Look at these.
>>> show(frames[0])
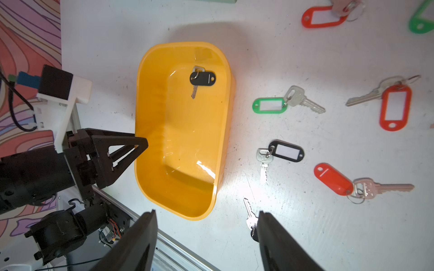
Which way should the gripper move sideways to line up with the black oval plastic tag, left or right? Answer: Right.
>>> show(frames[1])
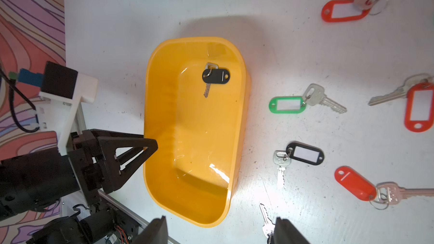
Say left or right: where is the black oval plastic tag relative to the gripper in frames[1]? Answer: Right.
